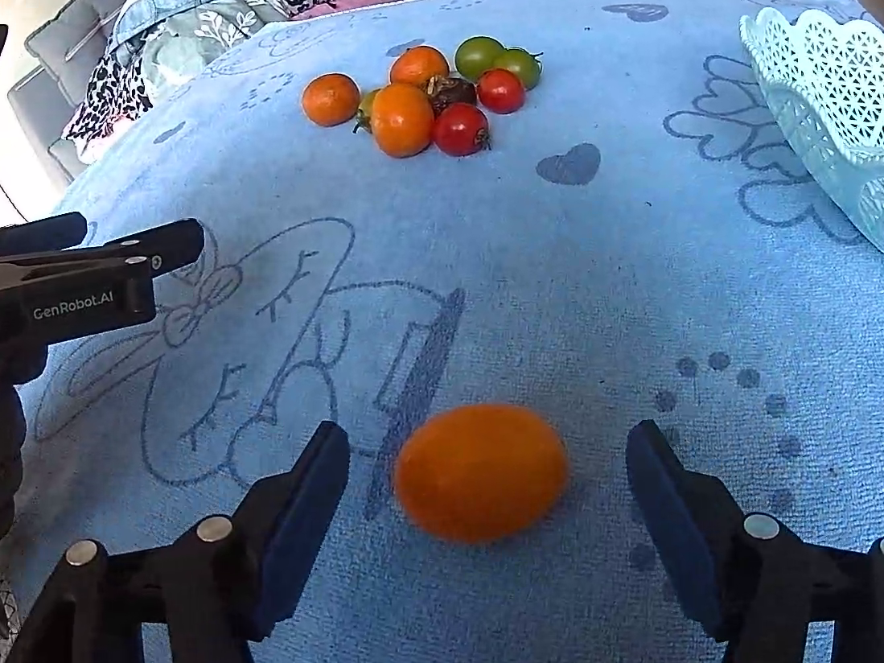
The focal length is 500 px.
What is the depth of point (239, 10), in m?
0.946
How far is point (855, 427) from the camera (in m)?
0.115
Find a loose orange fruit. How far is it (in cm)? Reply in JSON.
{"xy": [482, 473], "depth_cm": 11.2}
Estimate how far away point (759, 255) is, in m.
0.170
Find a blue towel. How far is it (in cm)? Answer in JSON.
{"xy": [570, 276], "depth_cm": 18.4}
